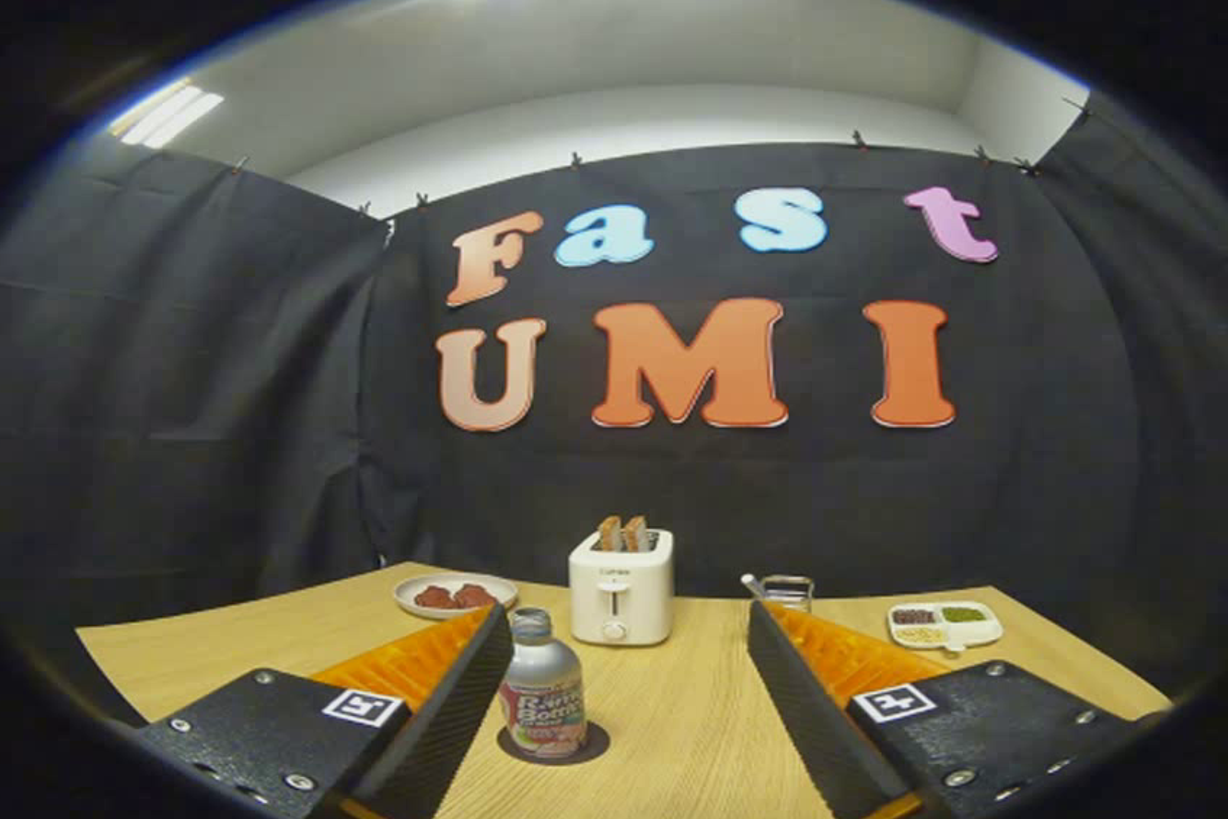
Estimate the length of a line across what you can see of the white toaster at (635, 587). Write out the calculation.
Actual span ~ 13.8 cm
Opposite edges: (570, 587), (671, 587)
Span in pixels = 671 - 570 = 101 px
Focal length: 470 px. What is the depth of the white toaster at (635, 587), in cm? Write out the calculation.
Distance from the camera = focal length * actual span / span in pixels = 470 * 13.8 / 101 = 64.2 cm
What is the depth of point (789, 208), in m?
0.830
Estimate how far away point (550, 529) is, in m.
1.001
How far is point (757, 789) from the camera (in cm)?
28.0
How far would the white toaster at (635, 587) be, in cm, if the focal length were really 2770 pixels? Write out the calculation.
Distance from the camera = focal length * actual span / span in pixels = 2770 * 13.8 / 101 = 378.5 cm
